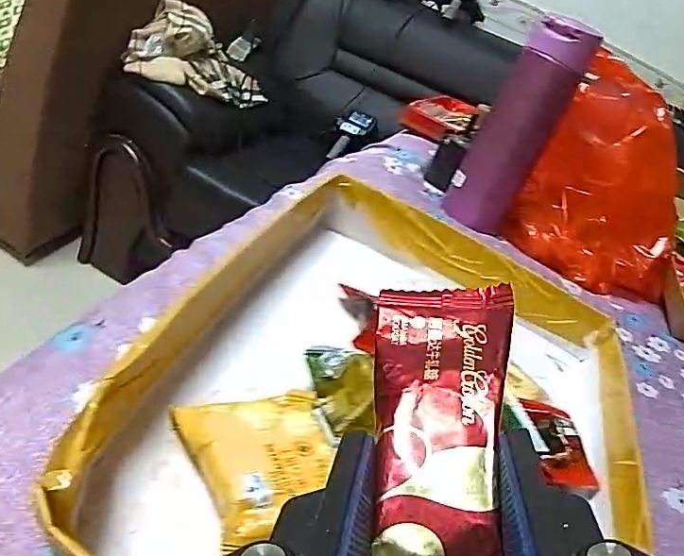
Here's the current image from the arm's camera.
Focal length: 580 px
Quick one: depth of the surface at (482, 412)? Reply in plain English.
It's about 0.12 meters away.
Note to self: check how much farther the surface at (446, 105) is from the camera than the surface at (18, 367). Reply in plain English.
Close to 0.55 meters.
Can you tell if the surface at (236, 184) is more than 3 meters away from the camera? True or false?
False.
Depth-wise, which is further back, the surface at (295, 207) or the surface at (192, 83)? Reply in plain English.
The surface at (192, 83) sits farther back.
